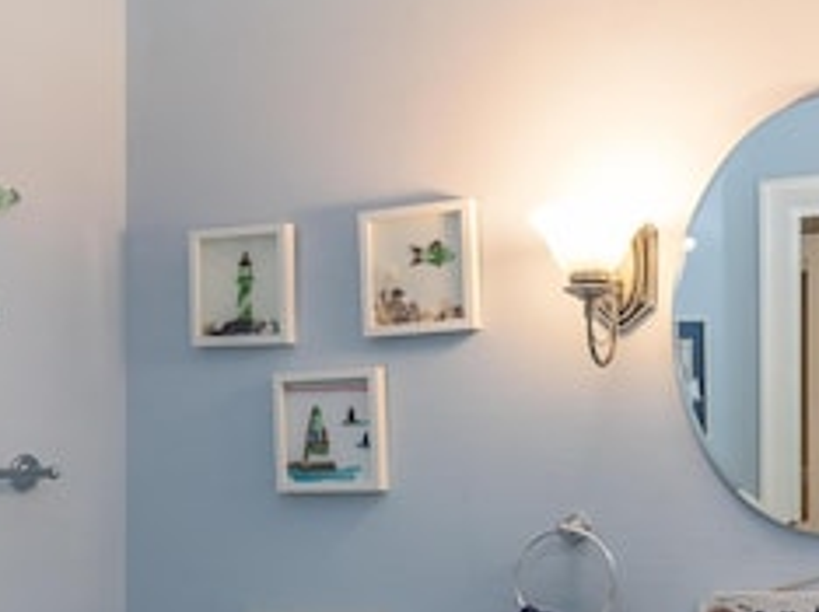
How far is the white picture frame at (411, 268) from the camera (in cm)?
224.0
